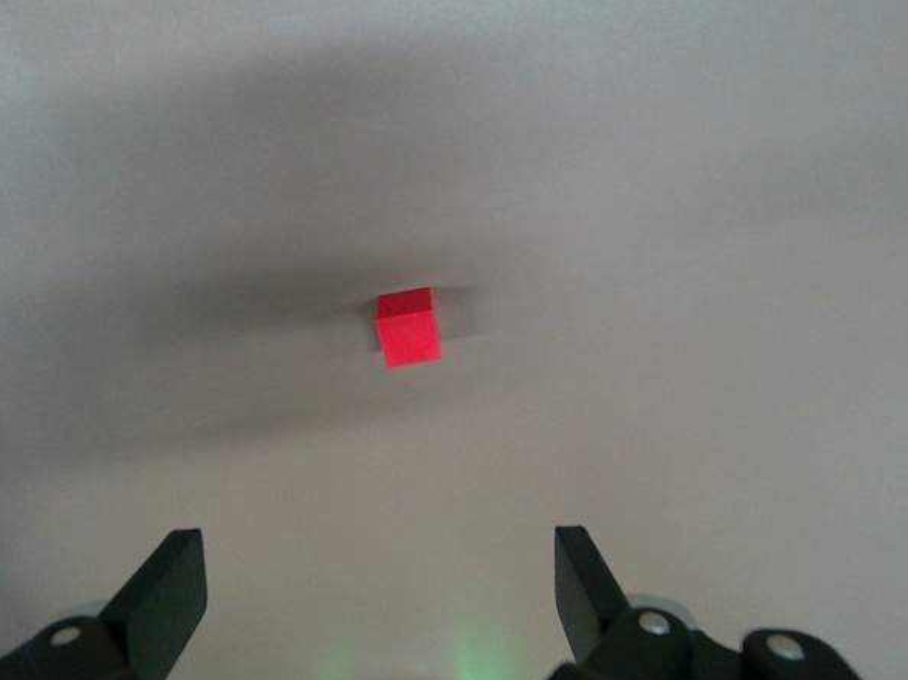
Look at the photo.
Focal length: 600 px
**Question:** I'm teleoperating. How do I nudge the gripper in its own frame to get to the small red cube at pixel (404,316)?
A) 4 mm to the right, 39 mm down, 200 mm forward
B) 4 mm to the right, 39 mm up, 200 mm forward
**Answer:** B

